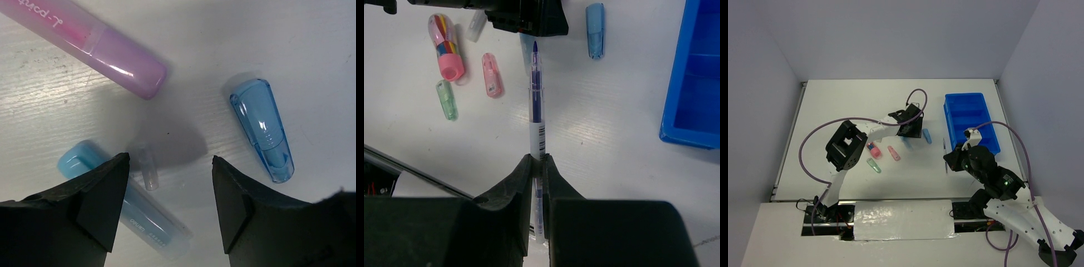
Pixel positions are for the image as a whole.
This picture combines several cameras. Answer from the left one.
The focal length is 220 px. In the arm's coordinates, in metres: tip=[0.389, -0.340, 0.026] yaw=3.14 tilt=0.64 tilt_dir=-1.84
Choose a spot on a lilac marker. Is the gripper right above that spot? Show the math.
Lilac marker: pixel (94, 42)
Where the gripper would land: (167, 155)
Offset right in the image ≈ -0.040 m
Offset up in the image ≈ 0.073 m
Image right, in the arm's axes = (cos(yaw), sin(yaw)) = (cos(3.14), sin(3.14)) = (-1.000, 0.002)
Image up, in the arm's axes = (-sin(yaw), cos(yaw)) = (-0.002, -1.000)
Move = offset right × image right + offset up × image up = -0.040 × (-1.000, 0.002) + 0.073 × (-0.002, -1.000) = (0.040, -0.073) m
New position = tip + move = (0.389, -0.340) + (0.040, -0.073) = (0.429, -0.413) m
Length of the move = √(0.040² + (-0.073)²) = 0.083 m
Lined up (within 0.02 m)? 0.083 ≥ 0.02, so no
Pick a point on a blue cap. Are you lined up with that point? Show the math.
Blue cap: pixel (264, 130)
Where the gripper would land: (167, 155)
Offset right in the image ≈ 0.066 m
Offset up in the image ≈ 0.020 m
Image right, in the arm's axes = (cos(yaw), sin(yaw)) = (cos(3.14), sin(3.14)) = (-1.000, 0.002)
Image up, in the arm's axes = (-sin(yaw), cos(yaw)) = (-0.002, -1.000)
Move = offset right × image right + offset up × image up = 0.066 × (-1.000, 0.002) + 0.020 × (-0.002, -1.000) = (-0.066, -0.020) m
New position = tip + move = (0.389, -0.340) + (-0.066, -0.020) = (0.323, -0.360) m
Length of the move = √((-0.066)² + (-0.020)²) = 0.069 m
Lined up (within 0.02 m)? 0.069 ≥ 0.02, so no
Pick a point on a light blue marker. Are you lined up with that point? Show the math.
Light blue marker: pixel (133, 208)
Where the gripper would land: (167, 155)
Offset right in the image ≈ -0.025 m
Offset up in the image ≈ -0.035 m
Image right, in the arm's axes = (cos(yaw), sin(yaw)) = (cos(3.14), sin(3.14)) = (-1.000, 0.002)
Image up, in the arm's axes = (-sin(yaw), cos(yaw)) = (-0.002, -1.000)
Move = offset right × image right + offset up × image up = -0.025 × (-1.000, 0.002) + (-0.035) × (-0.002, -1.000) = (0.025, 0.035) m
New position = tip + move = (0.389, -0.340) + (0.025, 0.035) = (0.414, -0.305) m
Length of the move = √(0.025² + 0.035²) = 0.043 m
Lined up (within 0.02 m)? 0.043 ≥ 0.02, so no
